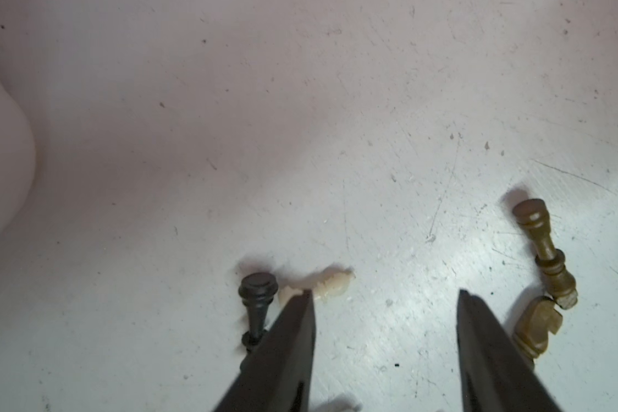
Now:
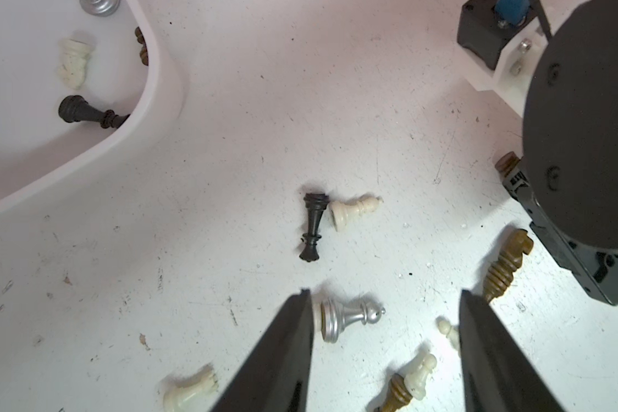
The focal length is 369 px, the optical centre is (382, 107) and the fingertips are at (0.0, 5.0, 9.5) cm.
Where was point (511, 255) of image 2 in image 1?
[532, 339]
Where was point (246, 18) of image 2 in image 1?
[125, 12]
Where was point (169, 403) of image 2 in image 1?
out of view
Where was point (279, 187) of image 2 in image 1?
[205, 268]
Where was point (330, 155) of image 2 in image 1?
[276, 216]
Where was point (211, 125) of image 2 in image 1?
[92, 187]
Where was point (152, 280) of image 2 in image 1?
out of view
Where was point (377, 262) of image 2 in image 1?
[351, 354]
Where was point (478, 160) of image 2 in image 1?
[488, 204]
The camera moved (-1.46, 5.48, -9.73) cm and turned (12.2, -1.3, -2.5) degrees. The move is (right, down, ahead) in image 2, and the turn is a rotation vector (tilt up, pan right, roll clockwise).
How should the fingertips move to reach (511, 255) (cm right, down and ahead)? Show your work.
Match in image 1: (532, 339)
Lens distortion: small
With the camera's turn undone = (532, 339) rotated by (-12.2, 1.3, 2.5) degrees = (557, 480)
Disparity in y = 480 - 255 = 225 px
Pixels from centre = 480 - 107 = 373 px
Depth = (focal length × move down - pixels from centre × move ahead) / disparity = (369 × 5.48 - 373 × (-9.73)) / 225 = (2022.12 - (-3629.29)) / 225 = 5651.41 / 225 = 25.1 cm
Right of the camera ≈ 8.8 cm
Down from the camera ≈ 9.4 cm
Offset = (right, down, depth) - fingertips = (8.8, 9.4, 25.1) - (0.0, 5.0, 9.5) = (8.8, 4.4, 15.6) cm
Would closing now pinch that exact spot? no
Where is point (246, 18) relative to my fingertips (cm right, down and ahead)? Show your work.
Match in image 1: (125, 12)
Lens distortion: small
With the camera's turn undone = (125, 12) rotated by (-12.2, 1.3, 2.5) degrees = (148, 83)
Disparity in x = 148 - 246 = -98 px
Pixels from centre = 148 - 382 = -234 px
Depth = (focal length × move right - pixels from centre × move ahead) / disparity = (369 × (-1.46) - (-234) × (-9.73)) / (-98) = (-538.74 - 2276.82) / (-98) = -2815.56 / (-98) = 28.7 cm
Right of the camera ≈ -10.6 cm
Down from the camera ≈ -6.4 cm
Offset = (right, down, depth) - fingertips = (-10.6, -6.4, 28.7) - (0.0, 5.0, 9.5) = (-10.6, -11.4, 19.2) cm
Would closing now pinch that exact spot? no
